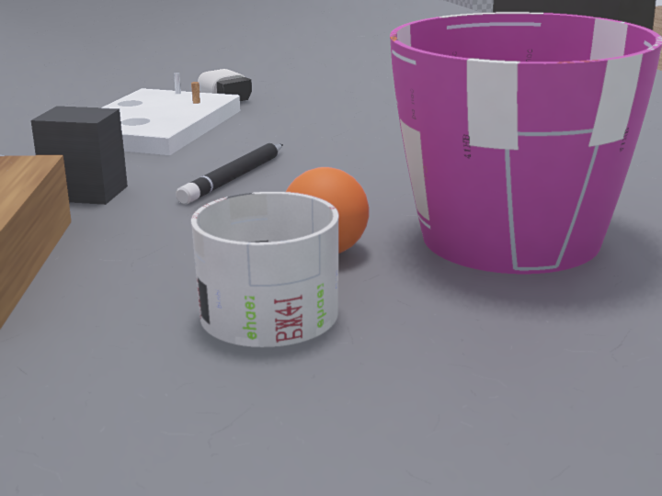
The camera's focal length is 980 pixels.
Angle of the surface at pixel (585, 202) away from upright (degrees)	12
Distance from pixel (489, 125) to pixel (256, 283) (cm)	11.4
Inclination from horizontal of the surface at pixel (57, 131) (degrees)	90
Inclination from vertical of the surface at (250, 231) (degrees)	1
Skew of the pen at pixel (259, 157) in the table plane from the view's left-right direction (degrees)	62
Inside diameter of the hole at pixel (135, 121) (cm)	1.9
